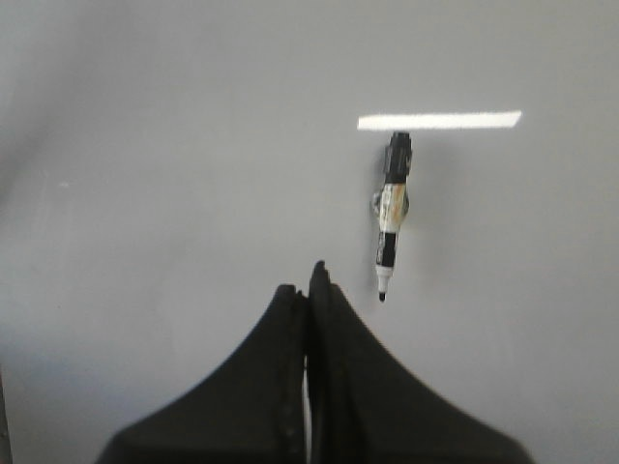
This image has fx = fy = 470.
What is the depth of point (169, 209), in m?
0.399
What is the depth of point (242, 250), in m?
0.402
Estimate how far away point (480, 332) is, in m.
0.405
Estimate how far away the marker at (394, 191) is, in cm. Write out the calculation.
Actual span ~ 13.3 cm
Edge pixels: (381, 301), (402, 133)
Span in pixels = sqrt((402 - 381)**2 + (301 - 133)**2) = 169 px
Depth = focal length * actual span / span in pixels = 470 * 13.3 / 169 = 37.0 cm
